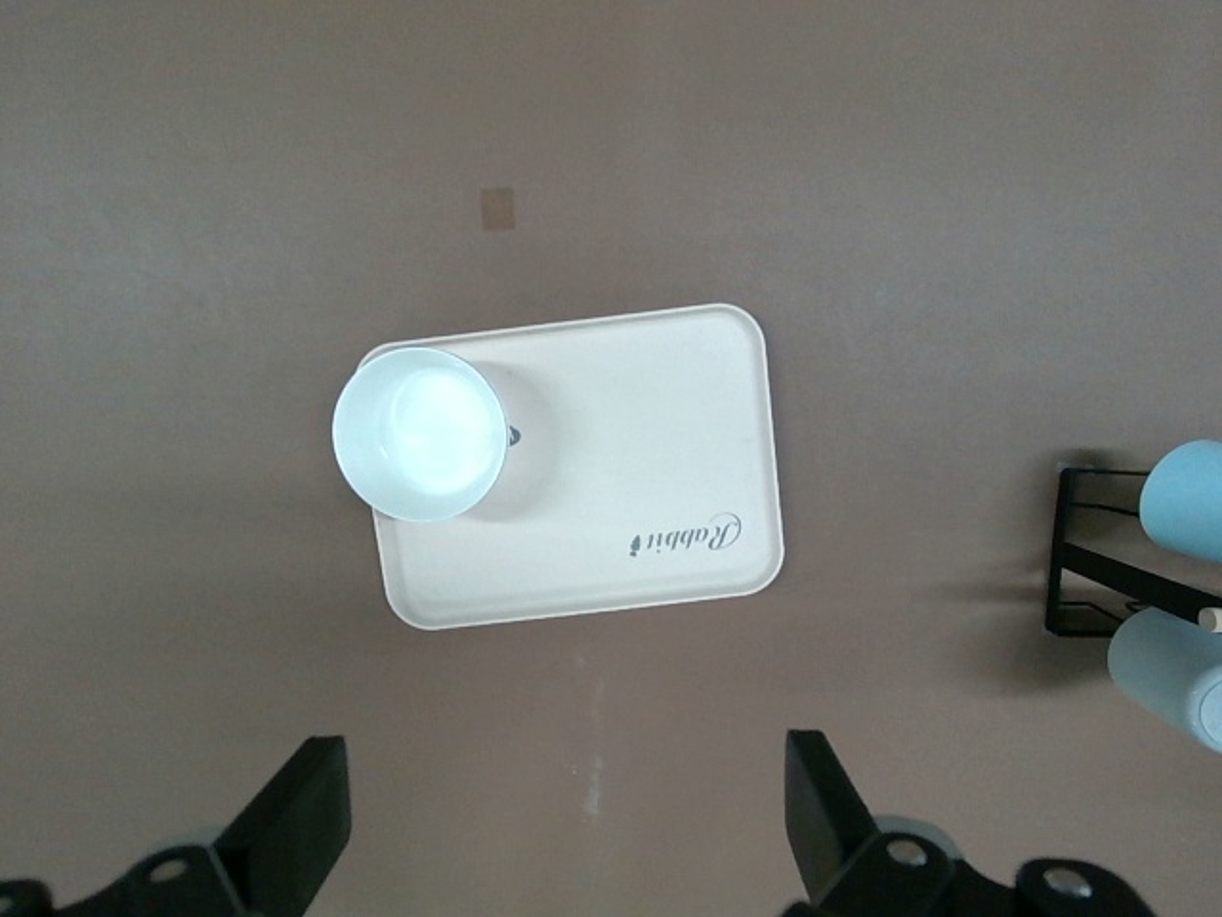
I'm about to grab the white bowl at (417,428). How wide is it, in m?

Something like 0.119m.

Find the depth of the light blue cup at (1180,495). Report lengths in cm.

The camera is 45.3cm from the light blue cup at (1180,495).

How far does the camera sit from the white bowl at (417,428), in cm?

It's about 54.0cm away.

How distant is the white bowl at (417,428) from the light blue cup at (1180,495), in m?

My estimate is 0.504m.

